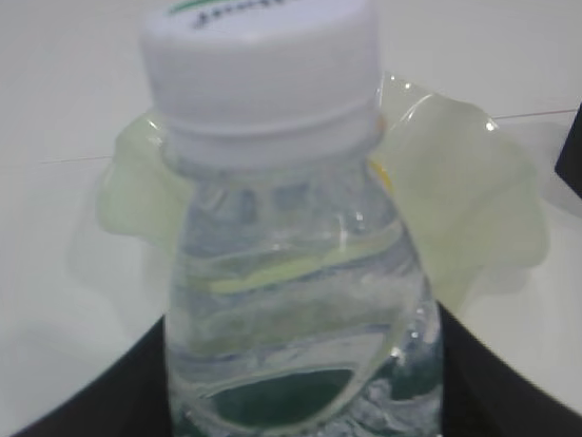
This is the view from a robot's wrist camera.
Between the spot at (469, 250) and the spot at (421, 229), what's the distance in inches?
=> 1.6 in
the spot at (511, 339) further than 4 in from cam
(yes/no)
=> yes
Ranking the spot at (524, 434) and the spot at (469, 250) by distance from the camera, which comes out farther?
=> the spot at (469, 250)
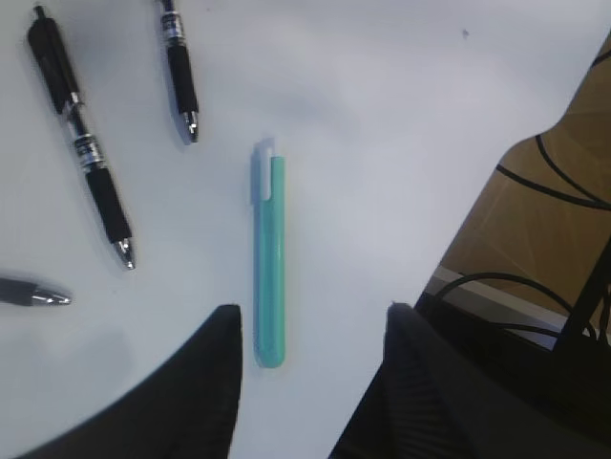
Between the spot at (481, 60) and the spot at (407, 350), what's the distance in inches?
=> 11.4 in
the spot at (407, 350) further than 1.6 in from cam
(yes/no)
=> yes
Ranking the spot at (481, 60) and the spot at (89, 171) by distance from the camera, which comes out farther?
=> the spot at (481, 60)
